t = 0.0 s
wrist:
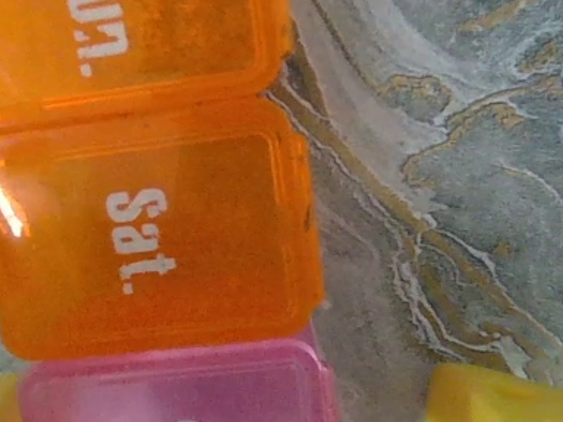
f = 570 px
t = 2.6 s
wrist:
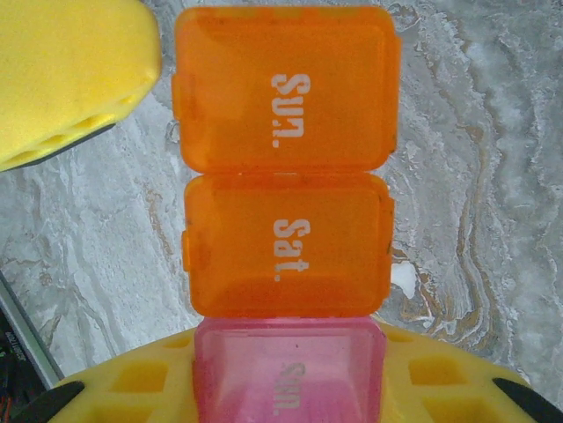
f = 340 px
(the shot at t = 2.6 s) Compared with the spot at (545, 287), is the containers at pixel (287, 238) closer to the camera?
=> Yes
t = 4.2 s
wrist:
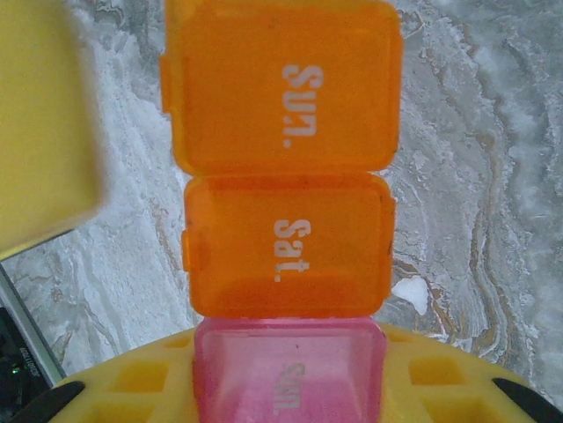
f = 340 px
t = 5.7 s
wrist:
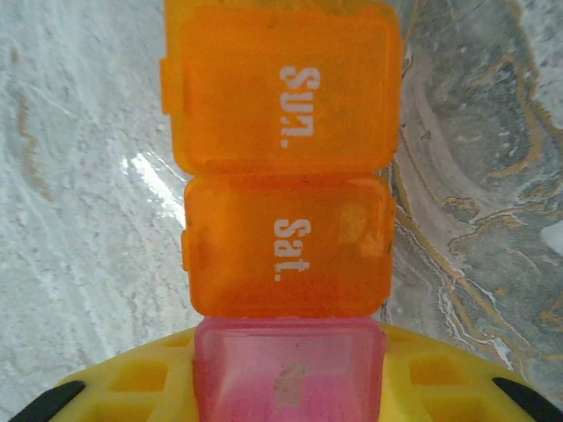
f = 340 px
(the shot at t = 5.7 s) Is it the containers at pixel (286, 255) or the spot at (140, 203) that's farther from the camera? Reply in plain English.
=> I think the spot at (140, 203).
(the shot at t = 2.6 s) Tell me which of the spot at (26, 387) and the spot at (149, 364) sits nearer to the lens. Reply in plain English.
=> Looks like the spot at (149, 364).
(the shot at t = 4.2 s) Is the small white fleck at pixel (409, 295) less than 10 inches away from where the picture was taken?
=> Yes
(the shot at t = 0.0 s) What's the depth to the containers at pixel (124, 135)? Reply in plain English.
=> Approximately 2.5 inches.
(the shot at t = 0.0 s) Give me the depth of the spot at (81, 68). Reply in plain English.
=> It's roughly 2.4 inches from the lens.
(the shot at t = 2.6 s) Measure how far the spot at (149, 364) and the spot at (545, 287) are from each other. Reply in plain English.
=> About 7.4 inches.
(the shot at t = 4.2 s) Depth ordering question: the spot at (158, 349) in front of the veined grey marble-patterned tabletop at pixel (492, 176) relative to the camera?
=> Yes
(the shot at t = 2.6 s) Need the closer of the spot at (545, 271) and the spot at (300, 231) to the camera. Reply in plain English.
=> the spot at (300, 231)
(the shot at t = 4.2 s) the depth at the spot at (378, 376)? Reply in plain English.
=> 2.7 inches from the camera.
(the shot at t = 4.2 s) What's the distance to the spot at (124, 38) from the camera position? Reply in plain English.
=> Around 13.4 inches.
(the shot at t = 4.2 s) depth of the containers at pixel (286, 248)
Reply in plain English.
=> It's about 2.6 inches away.
